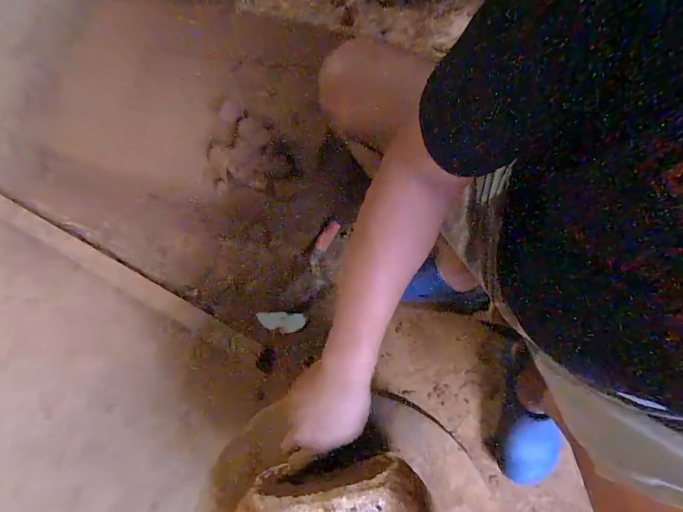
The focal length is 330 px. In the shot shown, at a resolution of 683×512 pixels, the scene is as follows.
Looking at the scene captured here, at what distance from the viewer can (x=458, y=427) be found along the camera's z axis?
0.683m

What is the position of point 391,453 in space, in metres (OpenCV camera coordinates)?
(0.062, 0.245, 0.409)

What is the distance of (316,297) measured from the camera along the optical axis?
756 mm

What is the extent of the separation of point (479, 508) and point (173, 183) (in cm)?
78.4

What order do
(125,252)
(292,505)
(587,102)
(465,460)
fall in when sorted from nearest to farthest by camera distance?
(587,102) → (292,505) → (465,460) → (125,252)

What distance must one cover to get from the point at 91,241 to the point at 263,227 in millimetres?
422

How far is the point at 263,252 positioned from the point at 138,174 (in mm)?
320

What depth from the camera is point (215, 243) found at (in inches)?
29.33

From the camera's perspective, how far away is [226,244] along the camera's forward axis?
29.40 inches

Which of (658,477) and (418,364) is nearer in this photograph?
(658,477)

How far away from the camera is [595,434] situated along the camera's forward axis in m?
0.408

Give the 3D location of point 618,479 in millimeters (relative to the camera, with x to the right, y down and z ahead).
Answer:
(317, 256, 376)

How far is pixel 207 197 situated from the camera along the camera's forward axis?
2.323 ft

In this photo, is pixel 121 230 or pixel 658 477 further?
pixel 121 230

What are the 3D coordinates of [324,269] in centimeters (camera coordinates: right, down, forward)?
(-3.9, 3.2, 75.2)

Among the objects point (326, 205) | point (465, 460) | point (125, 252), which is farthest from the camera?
point (125, 252)

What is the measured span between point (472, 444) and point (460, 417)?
0.175ft

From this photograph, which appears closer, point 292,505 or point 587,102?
point 587,102

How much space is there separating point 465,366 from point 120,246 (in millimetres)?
837

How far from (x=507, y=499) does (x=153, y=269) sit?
907 mm

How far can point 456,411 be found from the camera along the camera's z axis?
2.270 feet

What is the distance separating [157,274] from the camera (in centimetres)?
77.4

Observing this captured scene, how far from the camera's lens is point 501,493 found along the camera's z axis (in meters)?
0.662
